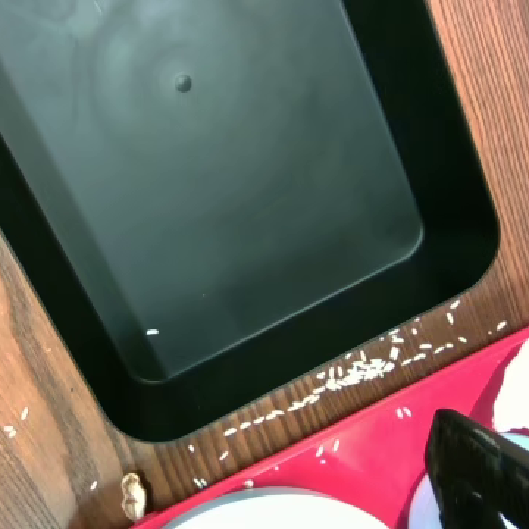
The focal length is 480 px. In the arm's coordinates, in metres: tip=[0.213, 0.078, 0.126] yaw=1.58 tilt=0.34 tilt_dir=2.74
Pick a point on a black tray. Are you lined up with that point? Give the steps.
Black tray: at (216, 152)
Where the gripper would land: (156, 295)
Error right in the picture ≈ 0.028 m
Error up in the picture ≈ 0.068 m
Picture right, in the arm's axes = (cos(yaw), sin(yaw)) = (cos(1.58), sin(1.58)) = (-0.009, 1.000)
Picture up, in the arm's axes = (-sin(yaw), cos(yaw)) = (-1.000, -0.009)
Move = error right × picture right + error up × picture up = 0.028 × (-0.009, 1.000) + 0.068 × (-1.000, -0.009) = (-0.068, 0.027) m
Goal = tip + move = (0.213, 0.078) + (-0.068, 0.027) = (0.145, 0.105) m
Length of the move = √((-0.068)² + 0.027²) = 0.073 m
Lined up (within 0.02 m)? 0.073 ≥ 0.02, so no
